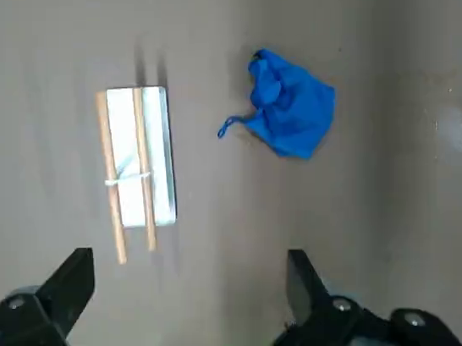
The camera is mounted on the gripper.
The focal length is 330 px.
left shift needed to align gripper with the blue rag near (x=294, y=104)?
no
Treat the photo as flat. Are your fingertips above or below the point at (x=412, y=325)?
above
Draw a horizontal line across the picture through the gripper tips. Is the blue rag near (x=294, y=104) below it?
no
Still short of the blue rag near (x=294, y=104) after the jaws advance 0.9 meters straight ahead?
no
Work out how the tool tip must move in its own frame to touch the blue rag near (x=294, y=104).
right by 0.136 meters; up by 0.072 meters; forward by 0.380 meters
